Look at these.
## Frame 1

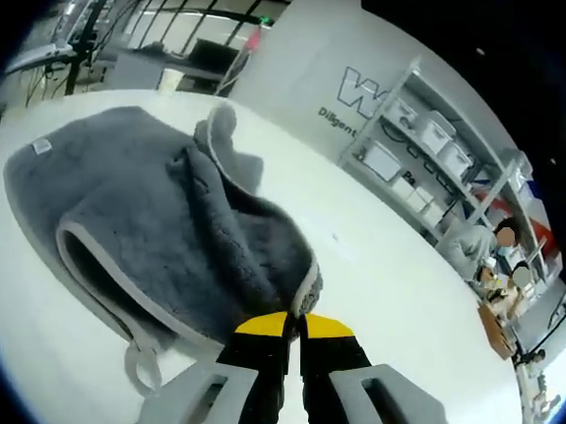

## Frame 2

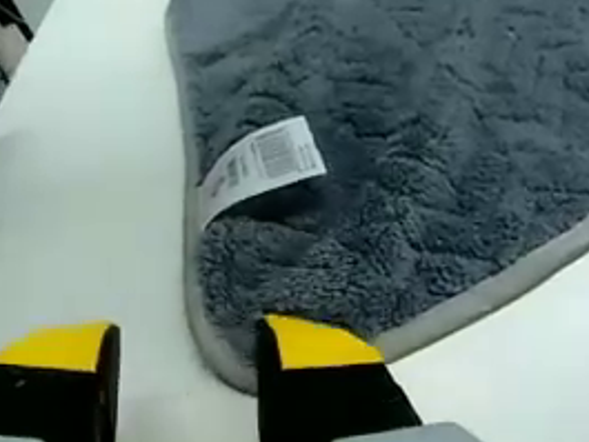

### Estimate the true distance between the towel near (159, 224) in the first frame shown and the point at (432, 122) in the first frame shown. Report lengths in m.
2.06 metres

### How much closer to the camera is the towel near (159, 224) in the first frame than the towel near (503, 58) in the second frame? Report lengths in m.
0.03 metres

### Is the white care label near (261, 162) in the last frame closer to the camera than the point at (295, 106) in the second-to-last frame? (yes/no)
Yes

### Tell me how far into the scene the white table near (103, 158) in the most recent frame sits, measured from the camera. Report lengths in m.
0.23 metres

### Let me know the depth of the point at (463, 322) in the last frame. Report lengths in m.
0.13 metres

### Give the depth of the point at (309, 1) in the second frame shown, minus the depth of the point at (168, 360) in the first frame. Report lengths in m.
0.15 metres

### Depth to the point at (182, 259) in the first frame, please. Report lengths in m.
0.15 metres

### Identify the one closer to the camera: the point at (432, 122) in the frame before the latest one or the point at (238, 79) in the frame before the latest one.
The point at (432, 122) in the frame before the latest one

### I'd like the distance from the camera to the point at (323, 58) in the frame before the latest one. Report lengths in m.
1.99 metres

